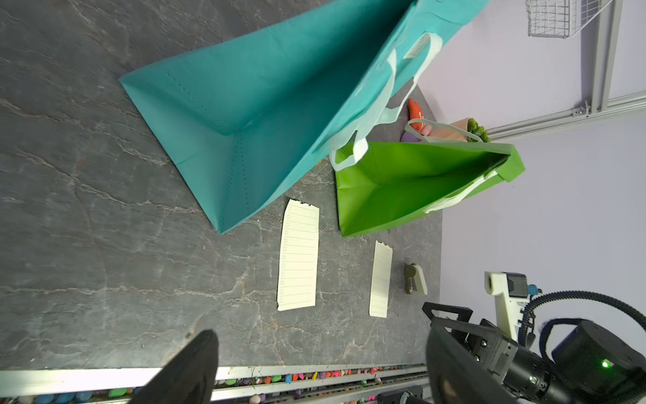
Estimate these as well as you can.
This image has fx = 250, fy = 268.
Input: From the camera, how far is point (456, 212)?
A: 87.3 cm
B: 55.6 cm
C: 137.1 cm
Output: A
Input: distance camera point (247, 82)
A: 11.3 cm
B: 18.6 cm
C: 30.6 cm
Output: B
Input: Would you say point (560, 374) lies more than 63 cm from where the camera is?
A: Yes
B: No
Output: B
Input: Guess how far point (483, 29) is from the lens.
A: 41.6 cm
B: 61.7 cm
Output: B
Input: depth from camera for point (589, 197)
A: 69.9 cm
B: 107.3 cm
Output: A
Input: Report the depth value at point (497, 124).
A: 85.2 cm
B: 126.2 cm
C: 38.8 cm
D: 57.5 cm
Output: A
